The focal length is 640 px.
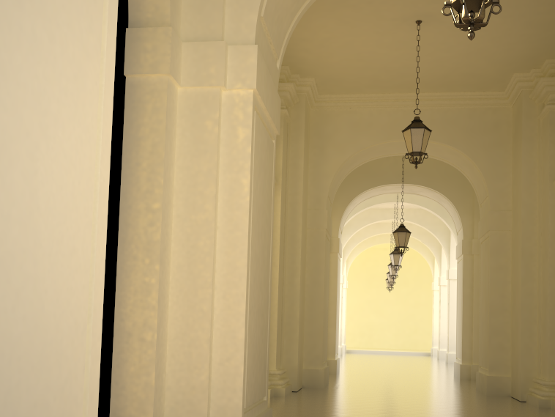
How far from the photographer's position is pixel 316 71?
13592mm

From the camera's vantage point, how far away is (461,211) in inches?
730

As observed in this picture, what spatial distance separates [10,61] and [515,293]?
1259 cm

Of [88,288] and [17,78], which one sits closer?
[17,78]

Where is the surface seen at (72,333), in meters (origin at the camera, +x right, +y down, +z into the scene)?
(-0.83, 0.50, 2.56)

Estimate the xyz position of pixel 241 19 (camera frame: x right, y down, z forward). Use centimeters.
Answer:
(-34, -179, 641)

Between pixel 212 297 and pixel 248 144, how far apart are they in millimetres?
1487

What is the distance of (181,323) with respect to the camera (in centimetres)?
584

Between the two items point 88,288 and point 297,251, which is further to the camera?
point 297,251

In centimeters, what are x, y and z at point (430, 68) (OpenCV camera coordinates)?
(307, -278, 1322)

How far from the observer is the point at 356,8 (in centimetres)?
1098

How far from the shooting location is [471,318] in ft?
58.8

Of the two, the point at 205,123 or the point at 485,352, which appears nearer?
the point at 205,123

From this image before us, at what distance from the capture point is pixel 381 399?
11.9 meters

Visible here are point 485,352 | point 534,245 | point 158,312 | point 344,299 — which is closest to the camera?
point 158,312

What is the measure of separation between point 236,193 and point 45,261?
376 cm

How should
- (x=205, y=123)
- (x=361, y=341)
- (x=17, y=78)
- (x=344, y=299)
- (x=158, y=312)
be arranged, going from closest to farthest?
1. (x=17, y=78)
2. (x=158, y=312)
3. (x=205, y=123)
4. (x=344, y=299)
5. (x=361, y=341)

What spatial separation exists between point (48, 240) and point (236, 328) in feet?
11.9

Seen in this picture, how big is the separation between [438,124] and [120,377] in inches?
426

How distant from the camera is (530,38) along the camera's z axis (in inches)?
463

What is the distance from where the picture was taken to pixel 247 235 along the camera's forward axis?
19.7 ft

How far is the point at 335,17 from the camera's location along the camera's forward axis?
37.1ft

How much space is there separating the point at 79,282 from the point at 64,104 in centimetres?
70
